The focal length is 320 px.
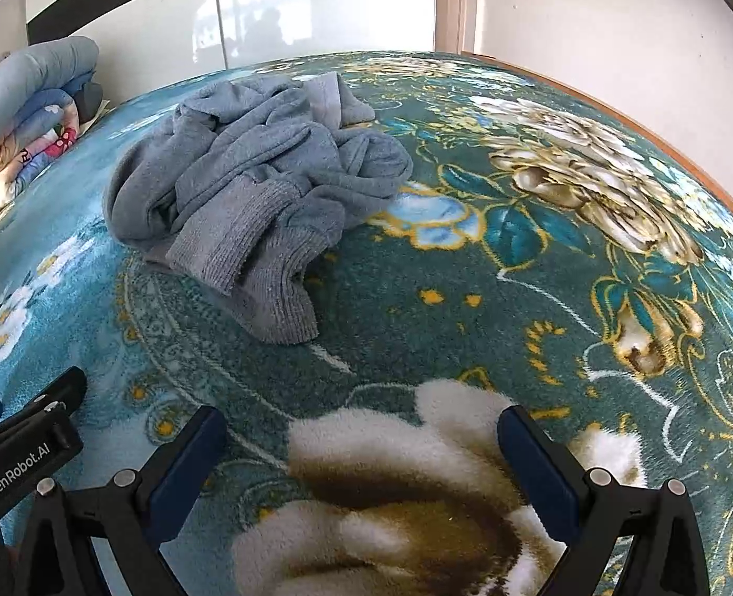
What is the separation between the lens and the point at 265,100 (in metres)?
0.19

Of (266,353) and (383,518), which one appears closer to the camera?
(383,518)

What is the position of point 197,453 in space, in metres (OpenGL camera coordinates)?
(-0.051, -0.046, -0.079)

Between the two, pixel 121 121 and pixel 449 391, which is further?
pixel 121 121

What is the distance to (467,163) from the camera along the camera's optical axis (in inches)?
9.46

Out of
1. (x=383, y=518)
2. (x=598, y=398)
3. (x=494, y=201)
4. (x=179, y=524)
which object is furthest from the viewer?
(x=494, y=201)

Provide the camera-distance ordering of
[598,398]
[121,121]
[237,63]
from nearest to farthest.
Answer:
[598,398], [121,121], [237,63]

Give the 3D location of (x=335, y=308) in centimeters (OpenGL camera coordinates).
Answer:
(-1.4, -0.5, -14.2)

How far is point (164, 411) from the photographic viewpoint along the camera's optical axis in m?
0.11

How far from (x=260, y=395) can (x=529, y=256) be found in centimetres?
15.1

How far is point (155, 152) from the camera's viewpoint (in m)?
0.16

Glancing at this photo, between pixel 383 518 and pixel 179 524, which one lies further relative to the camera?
pixel 383 518

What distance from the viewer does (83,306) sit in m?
0.15

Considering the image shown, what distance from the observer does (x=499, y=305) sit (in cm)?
13.9

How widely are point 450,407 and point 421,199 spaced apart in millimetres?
137

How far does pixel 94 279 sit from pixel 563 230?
0.32 meters

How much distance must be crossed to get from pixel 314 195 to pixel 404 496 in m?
0.13

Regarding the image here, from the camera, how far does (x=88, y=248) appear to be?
7.80 inches

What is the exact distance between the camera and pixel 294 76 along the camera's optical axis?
57.9 centimetres

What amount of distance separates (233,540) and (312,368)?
0.07 meters

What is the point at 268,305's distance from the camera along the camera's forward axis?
0.411 feet

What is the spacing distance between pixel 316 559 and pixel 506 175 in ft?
0.87

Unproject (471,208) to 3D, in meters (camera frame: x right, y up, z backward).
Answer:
(0.067, 0.057, -0.193)
